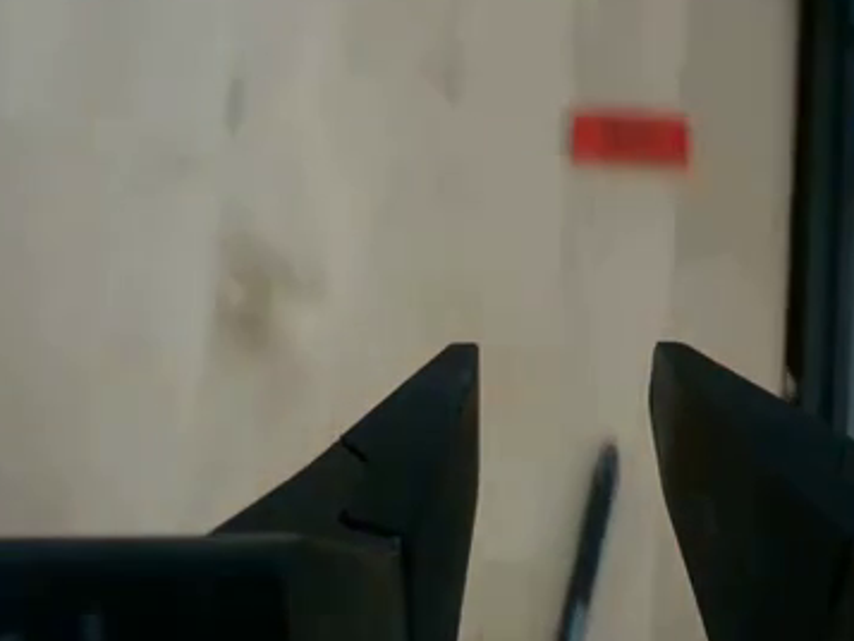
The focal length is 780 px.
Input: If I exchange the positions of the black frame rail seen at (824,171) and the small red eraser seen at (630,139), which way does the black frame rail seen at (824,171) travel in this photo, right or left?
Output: left
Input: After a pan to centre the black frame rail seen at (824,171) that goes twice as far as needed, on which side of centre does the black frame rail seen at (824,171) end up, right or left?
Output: left
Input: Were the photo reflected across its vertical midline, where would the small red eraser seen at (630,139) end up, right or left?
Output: left
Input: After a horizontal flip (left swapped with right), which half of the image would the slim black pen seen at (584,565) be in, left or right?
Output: left
